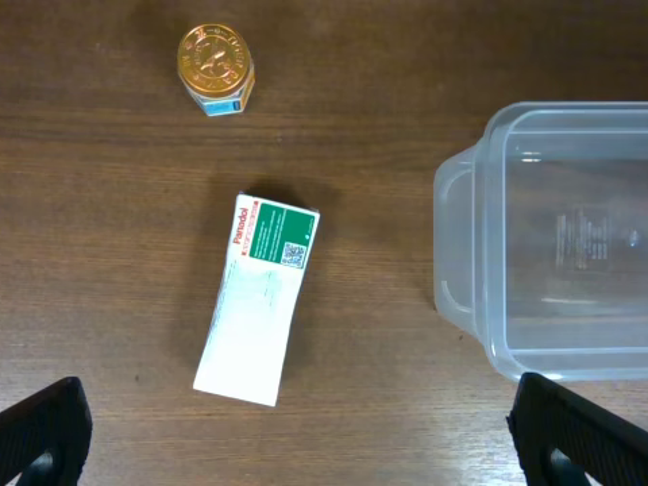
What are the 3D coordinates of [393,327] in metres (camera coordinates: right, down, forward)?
(0.047, 0.058, 0.303)

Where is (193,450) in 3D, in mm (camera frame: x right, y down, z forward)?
(-87, 138, 286)

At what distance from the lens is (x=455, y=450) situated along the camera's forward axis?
30.9 centimetres

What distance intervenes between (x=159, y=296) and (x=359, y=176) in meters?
0.15

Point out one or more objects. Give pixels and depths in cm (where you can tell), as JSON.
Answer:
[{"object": "small gold-capped bottle", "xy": [213, 68], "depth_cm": 23.7}, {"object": "container", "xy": [465, 257]}]

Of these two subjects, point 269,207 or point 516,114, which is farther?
point 269,207

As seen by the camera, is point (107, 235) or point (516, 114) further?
point (107, 235)

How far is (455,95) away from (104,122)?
0.779 feet

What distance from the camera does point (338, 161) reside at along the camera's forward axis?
0.978ft

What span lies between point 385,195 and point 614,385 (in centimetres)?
21.8

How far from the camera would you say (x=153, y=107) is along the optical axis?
0.928 ft

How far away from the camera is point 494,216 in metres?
0.21

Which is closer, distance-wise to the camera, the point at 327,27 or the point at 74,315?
the point at 74,315

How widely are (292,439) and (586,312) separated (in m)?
0.23

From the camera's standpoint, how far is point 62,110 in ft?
0.91

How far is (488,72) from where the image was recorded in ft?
1.02

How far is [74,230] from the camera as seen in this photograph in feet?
0.91

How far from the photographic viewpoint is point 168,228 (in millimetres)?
284
